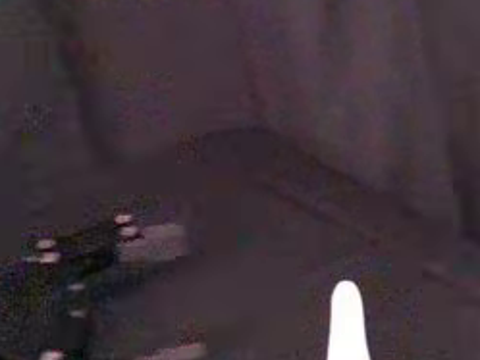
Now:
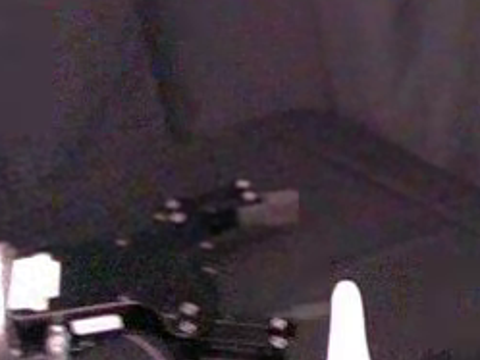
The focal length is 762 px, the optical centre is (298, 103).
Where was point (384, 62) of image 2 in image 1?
[314, 76]
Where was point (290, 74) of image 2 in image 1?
[217, 91]
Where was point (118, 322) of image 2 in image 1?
out of view
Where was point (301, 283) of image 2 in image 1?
[212, 314]
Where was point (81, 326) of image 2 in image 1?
out of view
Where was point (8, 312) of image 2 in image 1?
out of view
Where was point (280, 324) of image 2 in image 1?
out of view
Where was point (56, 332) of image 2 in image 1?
out of view
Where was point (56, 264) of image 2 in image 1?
out of view
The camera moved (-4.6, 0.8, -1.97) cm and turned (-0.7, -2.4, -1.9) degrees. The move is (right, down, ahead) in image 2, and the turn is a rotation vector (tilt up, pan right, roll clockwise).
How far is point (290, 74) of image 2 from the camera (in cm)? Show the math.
In image 1: (217, 91)
Lens distortion: small
Without the rotation = (217, 91) rotated by (0.7, 2.4, 1.9) degrees = (250, 80)
Shift in x = 250 - 290 = -40 px
Pixels from centre = 250 - 298 = -48 px
Depth = (focal length × move right - pixels from centre × move ahead) / shift = (762 × (-4.6) - (-48) × (-1.97)) / (-40) = (-3505.2 - 94.56) / (-40) = -3599.76 / (-40) = 90.0 cm
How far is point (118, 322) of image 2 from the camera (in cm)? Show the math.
In image 1: out of view, so can't triangulate
Estimated depth ≈ 36.9 cm
